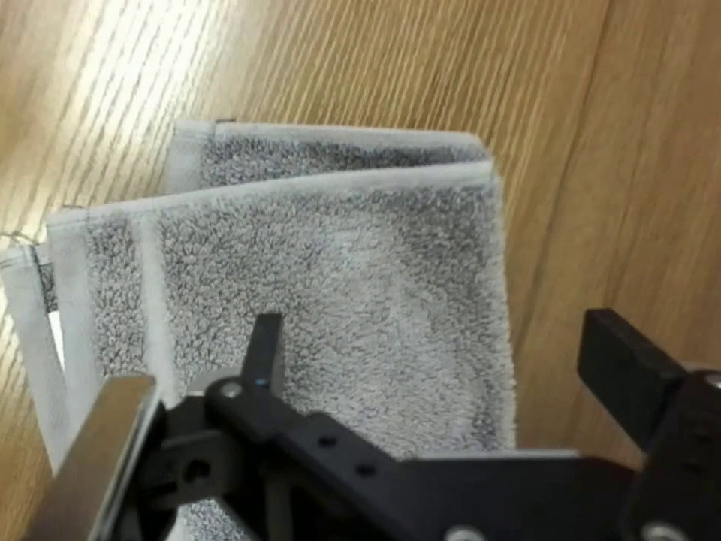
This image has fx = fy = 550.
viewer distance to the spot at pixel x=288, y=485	94 millimeters
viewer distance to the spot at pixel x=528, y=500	88 millimeters
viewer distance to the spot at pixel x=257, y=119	219 millimeters
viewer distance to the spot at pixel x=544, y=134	236 millimeters
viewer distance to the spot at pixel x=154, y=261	206 millimeters
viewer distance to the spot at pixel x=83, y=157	212 millimeters
